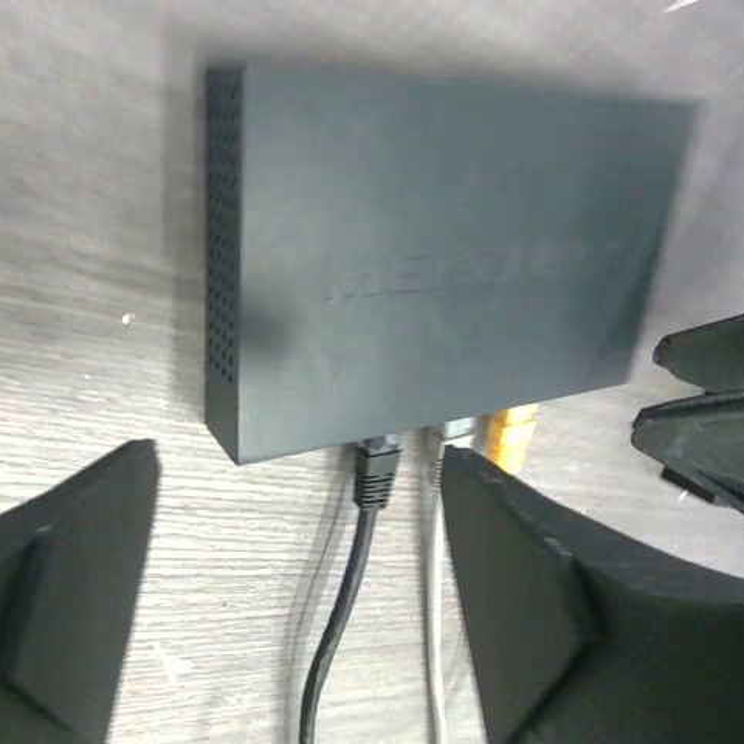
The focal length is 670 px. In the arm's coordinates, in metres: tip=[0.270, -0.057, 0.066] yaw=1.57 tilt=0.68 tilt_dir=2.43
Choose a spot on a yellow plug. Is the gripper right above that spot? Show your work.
Yellow plug: pixel (512, 425)
Spot straight below the gripper: (238, 403)
Error right in the image ≈ 0.109 m
Error up in the image ≈ -0.035 m
Image right, in the arm's axes = (cos(yaw), sin(yaw)) = (cos(1.57), sin(1.57)) = (0.001, 1.000)
Image up, in the arm's axes = (-sin(yaw), cos(yaw)) = (-1.000, 0.001)
Move = error right * image right + error up * image up = 0.109 * (0.001, 1.000) + (-0.035) * (-1.000, 0.001) = (0.035, 0.109) m
Goal = tip + move = (0.270, -0.057) + (0.035, 0.109) = (0.305, 0.052) m
Length of the move = sqrt(0.035^2 + 0.109^2) = 0.114 m
Lined up (within 0.02 m)? 0.114 >= 0.02, so no
